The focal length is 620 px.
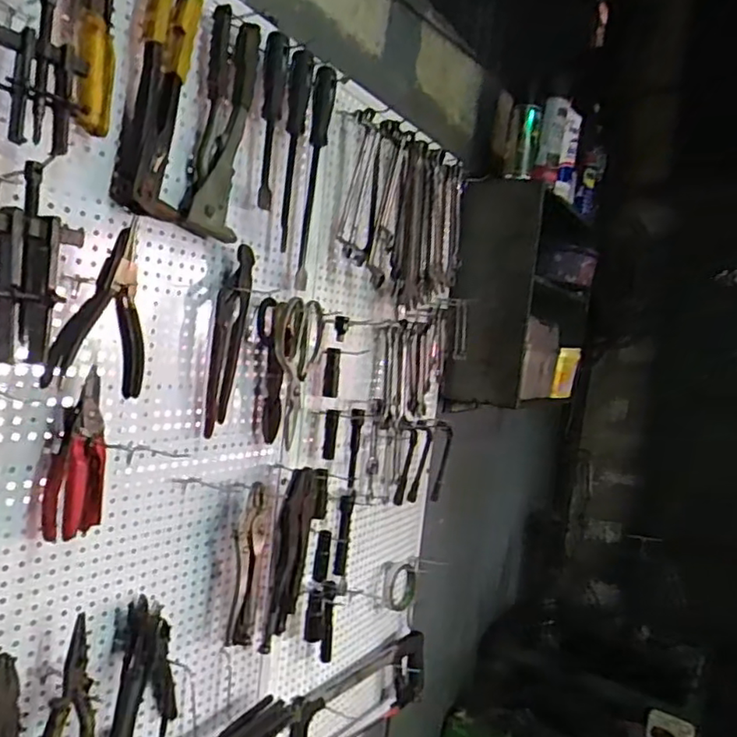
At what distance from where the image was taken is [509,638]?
5.870ft

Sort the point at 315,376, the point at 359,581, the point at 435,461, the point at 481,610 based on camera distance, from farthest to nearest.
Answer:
the point at 481,610, the point at 435,461, the point at 359,581, the point at 315,376

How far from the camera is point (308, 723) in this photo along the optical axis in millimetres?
1070

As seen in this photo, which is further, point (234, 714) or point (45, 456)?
point (234, 714)

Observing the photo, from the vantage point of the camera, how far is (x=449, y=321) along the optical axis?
4.373 ft

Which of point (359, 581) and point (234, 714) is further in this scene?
point (359, 581)

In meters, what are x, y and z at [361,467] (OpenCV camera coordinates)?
(-0.013, 0.176, 1.111)

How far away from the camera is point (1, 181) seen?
1.835ft

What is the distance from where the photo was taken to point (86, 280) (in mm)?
637

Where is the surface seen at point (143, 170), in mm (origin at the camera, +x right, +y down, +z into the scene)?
(-234, -206, 645)

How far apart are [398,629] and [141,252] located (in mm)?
1025

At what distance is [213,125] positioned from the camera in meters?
0.736

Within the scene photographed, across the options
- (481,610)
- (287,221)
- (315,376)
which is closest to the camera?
(287,221)

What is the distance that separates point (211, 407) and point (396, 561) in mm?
665

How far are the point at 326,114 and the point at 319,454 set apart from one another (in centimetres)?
53.2

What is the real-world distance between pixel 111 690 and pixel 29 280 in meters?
0.484

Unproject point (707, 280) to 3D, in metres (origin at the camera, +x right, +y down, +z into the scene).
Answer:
(0.881, -0.230, 1.615)

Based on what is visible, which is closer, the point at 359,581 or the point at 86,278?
the point at 86,278

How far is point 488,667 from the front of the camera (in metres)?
1.789

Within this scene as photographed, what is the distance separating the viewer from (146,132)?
647mm

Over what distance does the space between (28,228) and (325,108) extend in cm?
53.0

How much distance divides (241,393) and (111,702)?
1.306ft

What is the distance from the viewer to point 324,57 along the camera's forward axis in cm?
90.7
